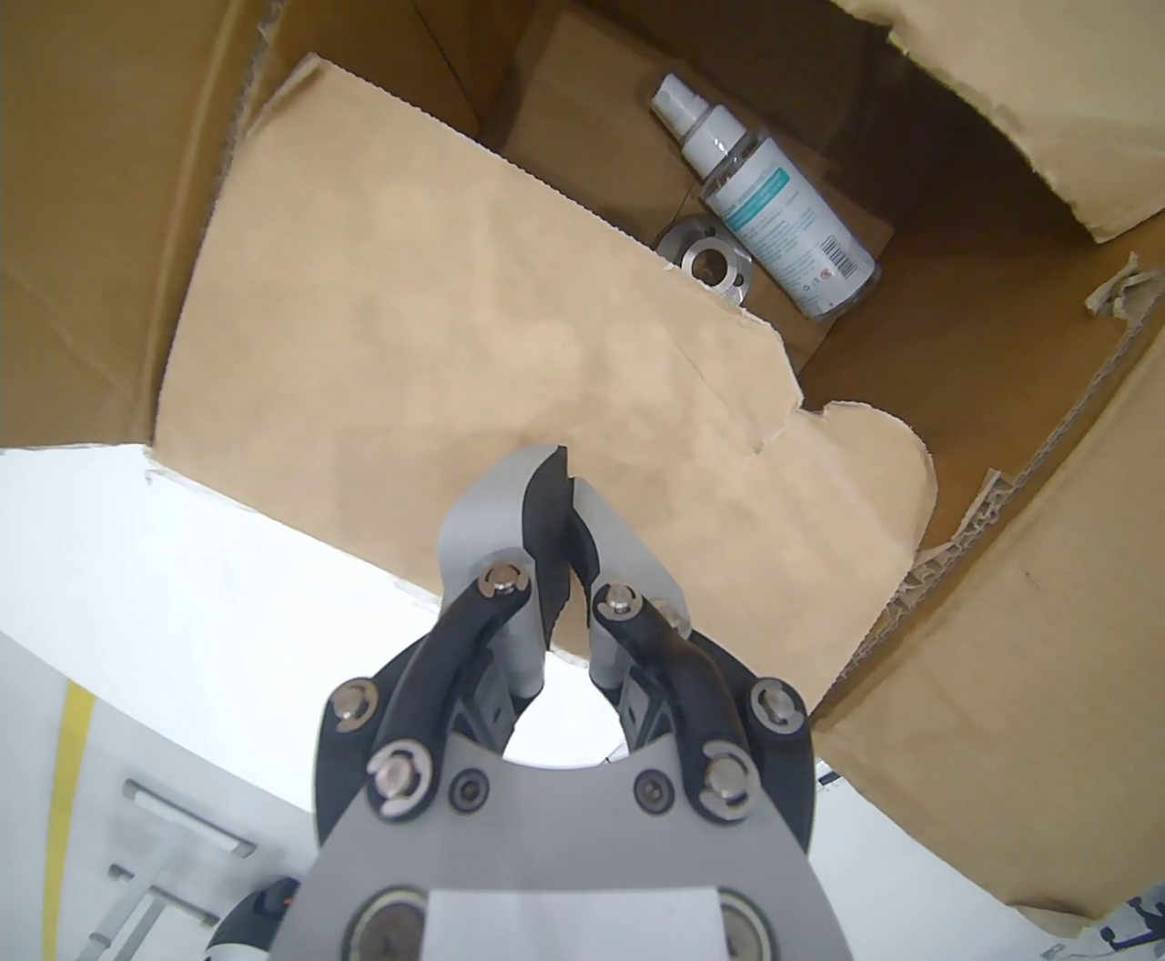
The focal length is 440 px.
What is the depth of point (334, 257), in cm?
10.4
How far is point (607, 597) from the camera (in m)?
0.09
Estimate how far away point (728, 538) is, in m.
0.14
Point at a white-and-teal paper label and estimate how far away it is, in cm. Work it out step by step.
Position in the image: (790, 237)
Endpoints: (738, 170), (850, 298)
Apparent size = sqrt((850 - 738)**2 + (298 - 170)**2) = 170 px
Real size ~ 8.3 cm
Depth = focal length * real size / apparent size = 440 * 8.3 / 170 = 21.5 cm
